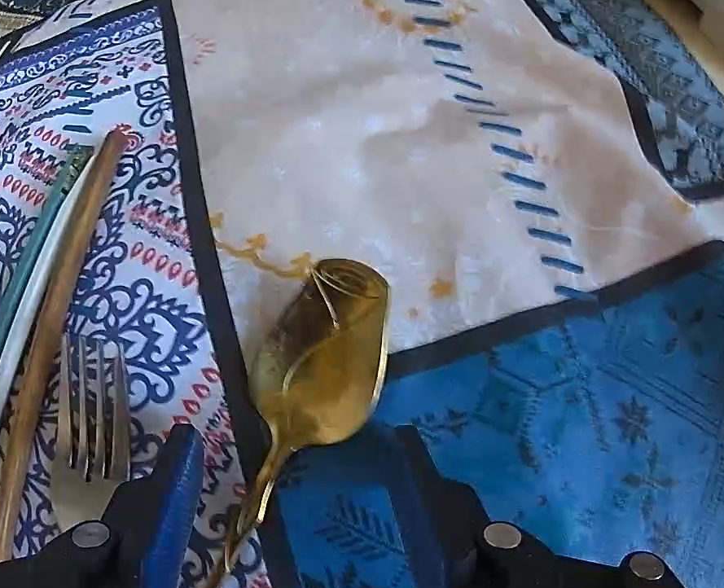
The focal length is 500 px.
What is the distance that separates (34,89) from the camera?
17.6 centimetres

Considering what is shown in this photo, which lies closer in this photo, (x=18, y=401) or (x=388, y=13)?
(x=18, y=401)

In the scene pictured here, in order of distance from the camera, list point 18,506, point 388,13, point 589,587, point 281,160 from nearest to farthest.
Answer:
point 589,587 < point 18,506 < point 281,160 < point 388,13

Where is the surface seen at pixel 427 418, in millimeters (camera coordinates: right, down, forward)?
(18, 32, 128)

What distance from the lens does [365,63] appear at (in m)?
0.175

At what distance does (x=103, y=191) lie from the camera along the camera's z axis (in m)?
0.150

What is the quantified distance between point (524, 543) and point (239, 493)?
74 millimetres

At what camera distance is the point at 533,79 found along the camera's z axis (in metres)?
0.171

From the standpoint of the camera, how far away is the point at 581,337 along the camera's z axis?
13.7 centimetres

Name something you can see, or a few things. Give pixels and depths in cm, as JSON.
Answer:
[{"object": "wooden-handled utensil", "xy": [57, 315], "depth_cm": 13.2}, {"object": "gold spoon", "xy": [324, 339], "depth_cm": 11.5}, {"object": "silver fork", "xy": [89, 421], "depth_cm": 11.9}]

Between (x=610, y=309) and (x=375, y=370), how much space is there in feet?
0.255

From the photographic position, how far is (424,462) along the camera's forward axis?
0.102 meters

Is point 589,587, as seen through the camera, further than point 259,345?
No

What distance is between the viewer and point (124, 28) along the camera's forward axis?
7.44 inches

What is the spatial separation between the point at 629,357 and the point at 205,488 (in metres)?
0.126

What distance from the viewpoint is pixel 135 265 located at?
13.9 cm

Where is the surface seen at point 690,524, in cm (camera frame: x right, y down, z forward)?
(10.2, 6.6, 11.6)

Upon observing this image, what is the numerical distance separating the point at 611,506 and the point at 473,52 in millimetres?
164
